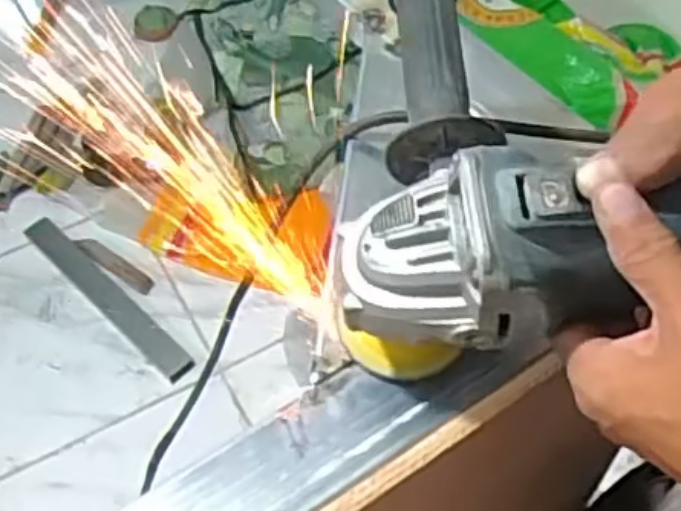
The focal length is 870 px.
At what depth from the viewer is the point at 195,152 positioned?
1.48 metres

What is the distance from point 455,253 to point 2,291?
3.878 feet

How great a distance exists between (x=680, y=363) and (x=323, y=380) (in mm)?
167

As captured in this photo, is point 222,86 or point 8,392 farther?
point 222,86

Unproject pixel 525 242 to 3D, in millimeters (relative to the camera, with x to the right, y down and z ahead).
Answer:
(71, -5, 335)

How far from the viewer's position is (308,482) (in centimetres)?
38.4

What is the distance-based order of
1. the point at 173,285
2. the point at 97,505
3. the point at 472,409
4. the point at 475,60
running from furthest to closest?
1. the point at 173,285
2. the point at 97,505
3. the point at 475,60
4. the point at 472,409

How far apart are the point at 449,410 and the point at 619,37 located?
3.600ft

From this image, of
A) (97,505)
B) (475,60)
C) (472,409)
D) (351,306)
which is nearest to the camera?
(351,306)

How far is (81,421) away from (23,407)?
9.2 cm

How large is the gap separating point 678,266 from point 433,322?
0.312ft

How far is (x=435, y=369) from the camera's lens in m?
0.41

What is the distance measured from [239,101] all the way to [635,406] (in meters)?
1.31

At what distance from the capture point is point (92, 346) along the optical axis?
132.4 centimetres

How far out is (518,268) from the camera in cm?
33.1

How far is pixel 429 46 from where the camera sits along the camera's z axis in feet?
1.34

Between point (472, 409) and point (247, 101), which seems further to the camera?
point (247, 101)

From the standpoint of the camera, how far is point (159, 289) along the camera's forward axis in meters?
1.41

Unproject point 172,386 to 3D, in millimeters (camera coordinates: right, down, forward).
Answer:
(-252, 196, 1298)

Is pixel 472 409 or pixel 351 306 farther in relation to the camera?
pixel 472 409

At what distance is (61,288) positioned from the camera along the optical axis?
1372 mm

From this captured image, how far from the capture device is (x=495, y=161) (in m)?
0.35

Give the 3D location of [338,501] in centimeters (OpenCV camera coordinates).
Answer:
(-0.1, 10.6, 37.7)
